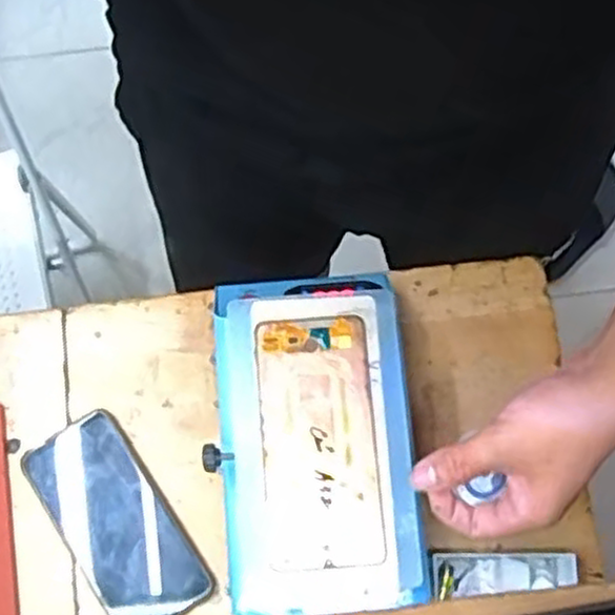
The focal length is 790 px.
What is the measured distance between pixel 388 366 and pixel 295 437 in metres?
0.074

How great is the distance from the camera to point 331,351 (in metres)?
0.497

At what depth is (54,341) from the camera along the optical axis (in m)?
0.635

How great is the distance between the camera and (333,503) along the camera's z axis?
0.466 metres

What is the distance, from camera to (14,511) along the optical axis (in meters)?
0.587

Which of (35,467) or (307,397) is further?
(35,467)

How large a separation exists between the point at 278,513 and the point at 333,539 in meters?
0.037

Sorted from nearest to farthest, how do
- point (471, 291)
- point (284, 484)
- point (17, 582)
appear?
point (284, 484) → point (17, 582) → point (471, 291)

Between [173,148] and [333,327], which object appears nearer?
[333,327]

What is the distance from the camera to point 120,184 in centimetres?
145.5

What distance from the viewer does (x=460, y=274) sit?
2.163 ft

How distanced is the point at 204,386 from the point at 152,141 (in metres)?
0.197

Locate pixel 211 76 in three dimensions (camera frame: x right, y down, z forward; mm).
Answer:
(-55, -131, 465)

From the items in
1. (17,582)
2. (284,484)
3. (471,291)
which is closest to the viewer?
(284,484)

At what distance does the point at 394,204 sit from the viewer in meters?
0.586

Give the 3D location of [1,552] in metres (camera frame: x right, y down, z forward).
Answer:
(-0.230, 0.184, 0.575)

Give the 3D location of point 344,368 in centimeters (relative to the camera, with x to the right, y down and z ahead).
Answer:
(2.3, 3.9, 49.4)

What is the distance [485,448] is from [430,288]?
0.763ft

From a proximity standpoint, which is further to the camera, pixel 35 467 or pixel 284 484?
pixel 35 467

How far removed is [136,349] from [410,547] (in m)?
0.286

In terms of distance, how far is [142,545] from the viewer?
576 millimetres

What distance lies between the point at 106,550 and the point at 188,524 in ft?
0.207

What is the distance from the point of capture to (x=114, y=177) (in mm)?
1465
